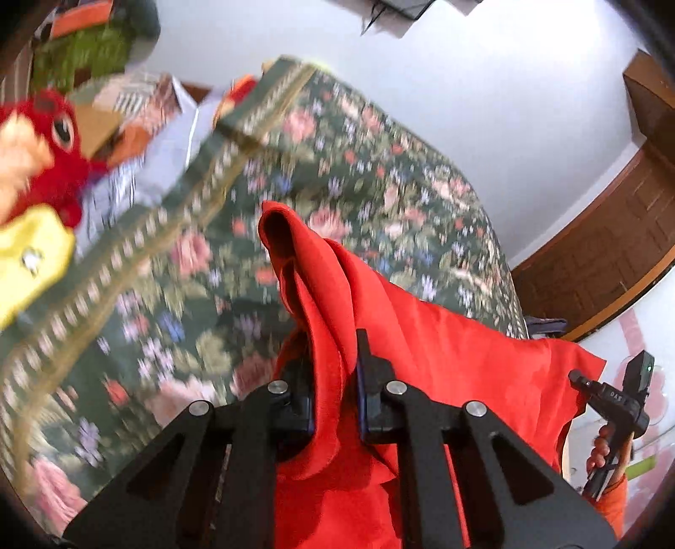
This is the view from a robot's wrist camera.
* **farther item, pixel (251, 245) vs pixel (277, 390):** pixel (251, 245)
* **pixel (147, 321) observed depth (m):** 0.17
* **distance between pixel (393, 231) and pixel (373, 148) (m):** 0.14
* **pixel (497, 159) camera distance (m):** 1.26
